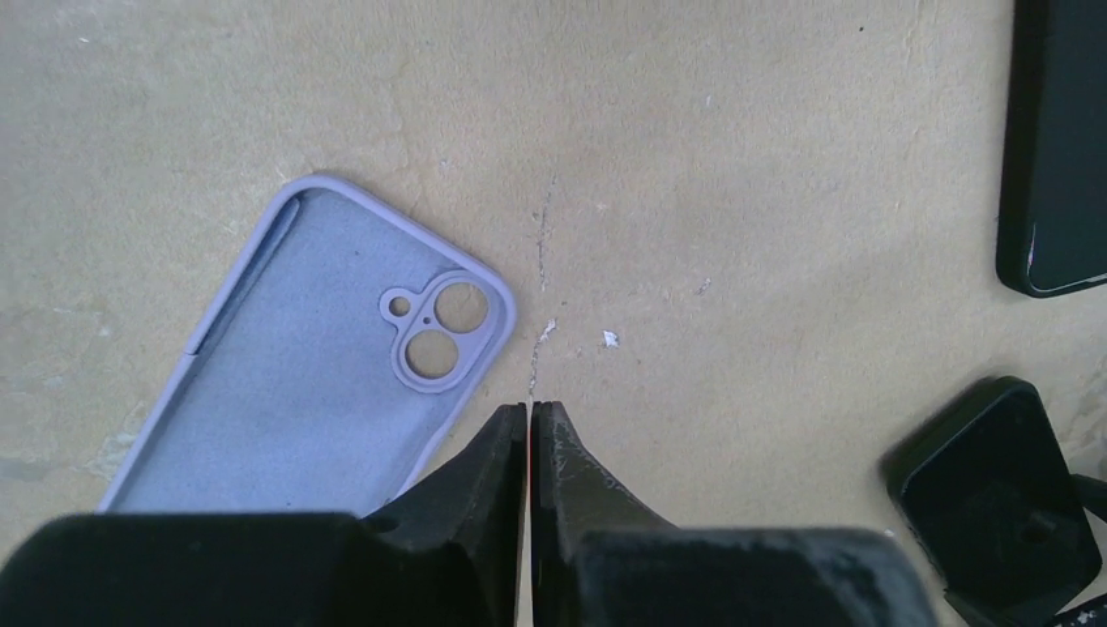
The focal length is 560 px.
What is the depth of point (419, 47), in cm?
15.2
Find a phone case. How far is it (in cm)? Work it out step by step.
Location: (298, 423)
Opposite edges: (197, 329), (423, 465)
Span in the image = sqrt((423 - 197)**2 + (465 - 329)**2) = 264 px
Real span ~ 7.7 cm
Depth = focal length * real span / span in the image = 560 * 7.7 / 264 = 16.3 cm
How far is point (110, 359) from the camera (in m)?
0.160
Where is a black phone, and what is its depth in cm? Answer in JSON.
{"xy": [1051, 247], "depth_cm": 20.1}
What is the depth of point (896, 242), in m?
0.199
